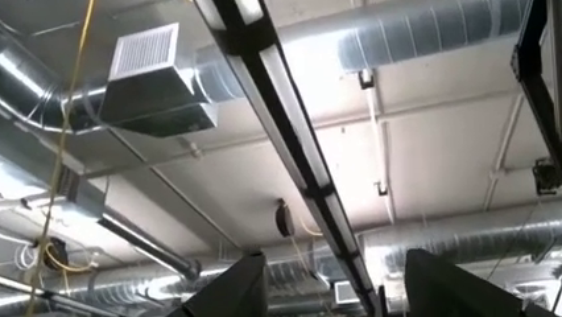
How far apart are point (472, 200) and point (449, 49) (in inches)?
97.91

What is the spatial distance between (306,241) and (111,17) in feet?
10.379

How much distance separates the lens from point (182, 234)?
4596 millimetres

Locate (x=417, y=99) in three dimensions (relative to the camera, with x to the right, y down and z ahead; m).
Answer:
(0.985, -0.419, 3.078)

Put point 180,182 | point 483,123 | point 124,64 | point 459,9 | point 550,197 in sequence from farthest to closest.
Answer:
point 550,197 → point 180,182 → point 483,123 → point 124,64 → point 459,9

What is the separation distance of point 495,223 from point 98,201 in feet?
12.668

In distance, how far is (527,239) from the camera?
4.346 m

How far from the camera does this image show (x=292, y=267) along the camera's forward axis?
4.912 metres

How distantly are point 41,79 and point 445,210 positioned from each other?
3.731 metres

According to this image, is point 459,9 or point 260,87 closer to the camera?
point 260,87

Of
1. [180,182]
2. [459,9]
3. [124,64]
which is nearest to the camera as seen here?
[459,9]

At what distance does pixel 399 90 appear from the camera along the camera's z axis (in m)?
2.998

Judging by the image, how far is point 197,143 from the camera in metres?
3.426

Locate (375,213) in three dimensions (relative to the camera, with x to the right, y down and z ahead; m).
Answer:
(0.978, 0.570, 4.365)

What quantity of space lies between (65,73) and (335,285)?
12.809 feet

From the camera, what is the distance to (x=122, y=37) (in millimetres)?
2482

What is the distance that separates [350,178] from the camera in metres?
3.849

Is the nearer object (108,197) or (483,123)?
(483,123)

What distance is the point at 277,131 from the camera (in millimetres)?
2071

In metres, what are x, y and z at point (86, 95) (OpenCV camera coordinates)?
(-1.079, -0.344, 2.428)

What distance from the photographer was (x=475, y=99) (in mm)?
3092

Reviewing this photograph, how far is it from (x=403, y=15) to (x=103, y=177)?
110.12 inches
